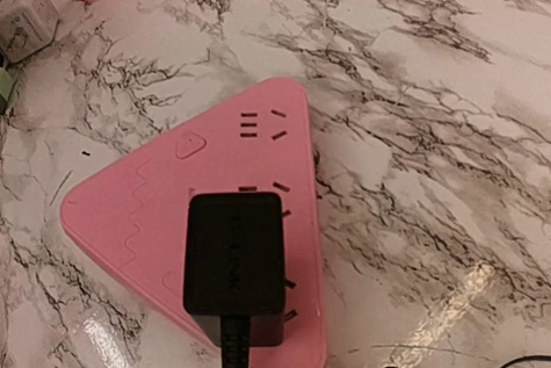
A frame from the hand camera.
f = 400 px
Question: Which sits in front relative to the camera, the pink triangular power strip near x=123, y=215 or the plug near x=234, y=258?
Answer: plug

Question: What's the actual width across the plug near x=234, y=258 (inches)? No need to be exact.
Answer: 1

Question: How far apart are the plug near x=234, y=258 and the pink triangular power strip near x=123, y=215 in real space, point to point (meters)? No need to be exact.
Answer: 0.08

